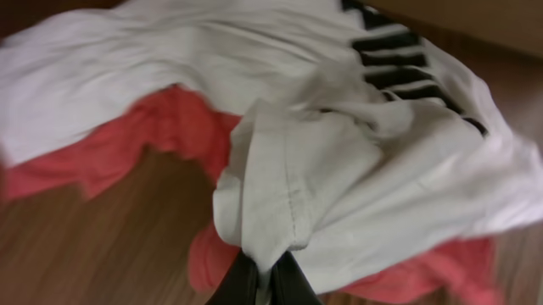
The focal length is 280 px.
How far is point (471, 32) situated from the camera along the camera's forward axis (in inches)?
13.05

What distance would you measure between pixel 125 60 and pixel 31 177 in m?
0.172

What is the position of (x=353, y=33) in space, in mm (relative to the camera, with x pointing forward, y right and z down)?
(324, 100, -140)

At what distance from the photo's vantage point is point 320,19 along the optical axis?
330mm

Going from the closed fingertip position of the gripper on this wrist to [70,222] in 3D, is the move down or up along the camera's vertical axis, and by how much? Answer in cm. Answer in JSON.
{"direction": "down", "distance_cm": 4.3}

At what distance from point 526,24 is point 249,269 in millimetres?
442

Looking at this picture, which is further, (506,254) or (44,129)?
(44,129)

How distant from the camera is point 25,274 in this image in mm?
289

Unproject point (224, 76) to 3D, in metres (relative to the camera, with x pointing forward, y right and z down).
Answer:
(0.289, -0.047, -0.079)

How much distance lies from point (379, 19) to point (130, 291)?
0.405 meters

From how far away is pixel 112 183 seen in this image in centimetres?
30.9

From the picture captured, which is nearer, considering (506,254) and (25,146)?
(506,254)

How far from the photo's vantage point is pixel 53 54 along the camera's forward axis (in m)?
0.313

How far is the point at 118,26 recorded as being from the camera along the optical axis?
320 millimetres

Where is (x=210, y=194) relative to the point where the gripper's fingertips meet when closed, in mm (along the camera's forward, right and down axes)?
(205, -63, 12)

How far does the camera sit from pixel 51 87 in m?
0.307

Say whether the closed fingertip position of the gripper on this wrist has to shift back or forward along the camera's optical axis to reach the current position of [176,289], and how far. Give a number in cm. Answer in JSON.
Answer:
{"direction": "forward", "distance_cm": 18.3}

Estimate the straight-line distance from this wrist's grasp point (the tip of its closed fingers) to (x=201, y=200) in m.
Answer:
0.218

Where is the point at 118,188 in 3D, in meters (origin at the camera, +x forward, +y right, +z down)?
(0.307, -0.169, 0.041)

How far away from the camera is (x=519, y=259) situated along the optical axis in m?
0.268

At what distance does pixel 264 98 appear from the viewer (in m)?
0.285

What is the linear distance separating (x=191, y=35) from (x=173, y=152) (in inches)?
5.29

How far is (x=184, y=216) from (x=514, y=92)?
39.6 centimetres
